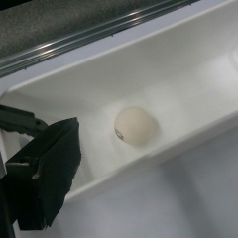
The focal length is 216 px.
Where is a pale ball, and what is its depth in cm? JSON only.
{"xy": [132, 125], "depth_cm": 25.2}
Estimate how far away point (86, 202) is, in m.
0.228
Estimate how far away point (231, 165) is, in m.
0.234
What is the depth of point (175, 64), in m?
0.249
